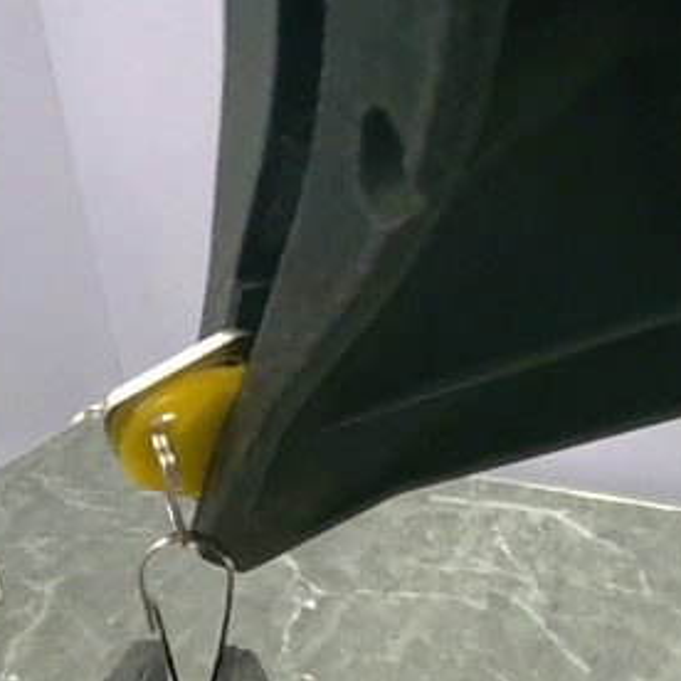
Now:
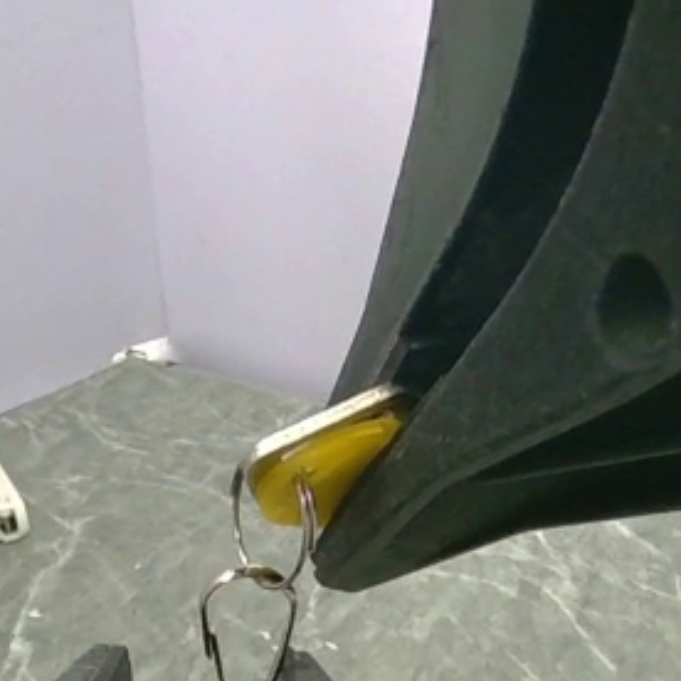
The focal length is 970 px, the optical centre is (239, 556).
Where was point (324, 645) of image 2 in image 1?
[301, 677]
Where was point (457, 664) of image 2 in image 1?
out of view
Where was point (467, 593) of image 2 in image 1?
[437, 611]
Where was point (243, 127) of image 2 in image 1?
[174, 184]
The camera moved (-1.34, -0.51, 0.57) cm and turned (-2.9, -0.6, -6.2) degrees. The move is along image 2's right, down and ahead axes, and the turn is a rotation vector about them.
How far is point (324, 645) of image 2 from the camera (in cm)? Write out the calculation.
Same point in image 1: (301, 677)
Lens distortion: small
Without the rotation = (301, 677) rotated by (2.9, 0.6, 6.2) degrees = (300, 634)
Parallax in x = 300 - 324 = -24 px
Pixels from centre = 300 - 239 = 61 px
Depth = (focal length * move right - pixels from centre * move ahead) / parallax = (970 * (-1.34) - 61 * 0.57) / (-24) = (-1299.8 - 34.77) / (-24) = -1334.57 / (-24) = 55.6 cm
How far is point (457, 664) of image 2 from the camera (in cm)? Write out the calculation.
Same point in image 1: out of view, so can't triangulate
Depth ≈ 54.0 cm
